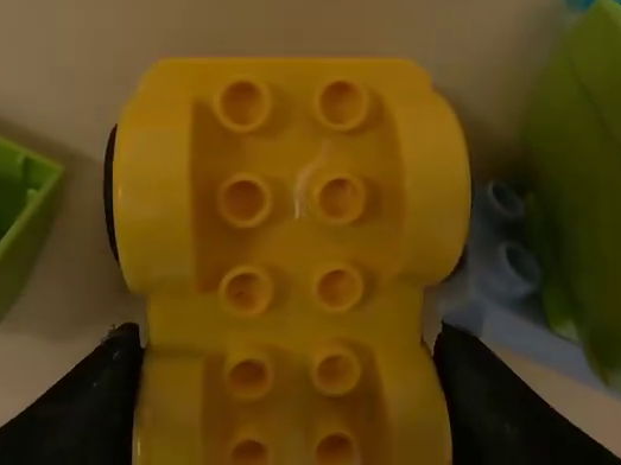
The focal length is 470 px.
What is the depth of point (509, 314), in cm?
8.1
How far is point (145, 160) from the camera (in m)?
0.061
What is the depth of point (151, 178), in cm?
6.1
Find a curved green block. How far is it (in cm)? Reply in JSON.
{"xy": [609, 169], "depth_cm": 7.5}
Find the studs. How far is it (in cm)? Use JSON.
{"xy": [338, 198], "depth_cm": 6.6}
